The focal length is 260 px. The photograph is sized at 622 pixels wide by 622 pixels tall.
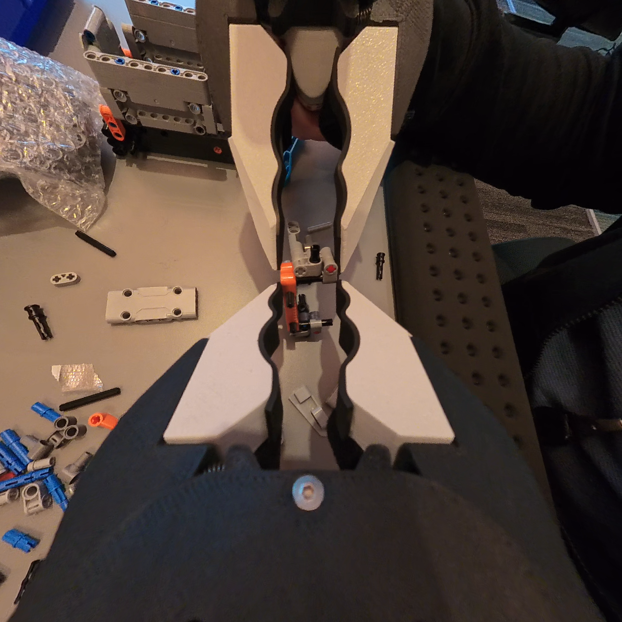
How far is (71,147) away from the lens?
179 mm

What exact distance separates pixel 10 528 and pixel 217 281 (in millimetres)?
176

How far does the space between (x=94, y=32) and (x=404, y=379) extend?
0.912ft

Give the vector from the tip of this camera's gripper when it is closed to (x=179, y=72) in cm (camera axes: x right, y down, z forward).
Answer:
(-8.5, -13.8, 1.7)

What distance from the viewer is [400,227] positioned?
0.236 m

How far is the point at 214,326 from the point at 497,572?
185 millimetres

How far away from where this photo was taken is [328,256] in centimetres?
13.9

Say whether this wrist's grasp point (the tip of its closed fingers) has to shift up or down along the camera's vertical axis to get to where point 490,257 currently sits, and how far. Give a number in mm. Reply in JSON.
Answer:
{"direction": "up", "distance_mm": 34}

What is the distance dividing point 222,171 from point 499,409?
0.980ft

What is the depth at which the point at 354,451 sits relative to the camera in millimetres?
176

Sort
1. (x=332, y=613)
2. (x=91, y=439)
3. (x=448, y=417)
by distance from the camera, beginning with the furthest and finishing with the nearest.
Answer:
(x=91, y=439) → (x=448, y=417) → (x=332, y=613)

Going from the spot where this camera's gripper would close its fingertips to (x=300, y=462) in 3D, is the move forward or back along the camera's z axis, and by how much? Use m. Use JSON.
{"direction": "forward", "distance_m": 0.022}

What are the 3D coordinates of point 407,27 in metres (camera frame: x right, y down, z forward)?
(0.039, -0.115, 0.106)

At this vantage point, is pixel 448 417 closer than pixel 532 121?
Yes

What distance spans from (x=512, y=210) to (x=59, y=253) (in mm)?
1751

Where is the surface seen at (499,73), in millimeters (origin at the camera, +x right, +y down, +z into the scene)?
(152, -192, 211)

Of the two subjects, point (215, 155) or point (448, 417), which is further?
point (215, 155)

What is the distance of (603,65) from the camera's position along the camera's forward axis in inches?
8.93

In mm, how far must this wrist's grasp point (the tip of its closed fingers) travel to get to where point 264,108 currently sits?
85

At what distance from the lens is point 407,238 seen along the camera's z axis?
229 mm

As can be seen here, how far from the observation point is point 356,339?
3.67 inches

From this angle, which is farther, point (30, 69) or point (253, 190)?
point (30, 69)

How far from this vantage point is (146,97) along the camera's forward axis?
0.179m

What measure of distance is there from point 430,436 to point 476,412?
16mm

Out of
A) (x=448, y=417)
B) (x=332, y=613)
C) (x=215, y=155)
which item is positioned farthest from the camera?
(x=215, y=155)

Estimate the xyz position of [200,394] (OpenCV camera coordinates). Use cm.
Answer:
(-3.1, 2.3, 7.3)

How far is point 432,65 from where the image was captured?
198mm
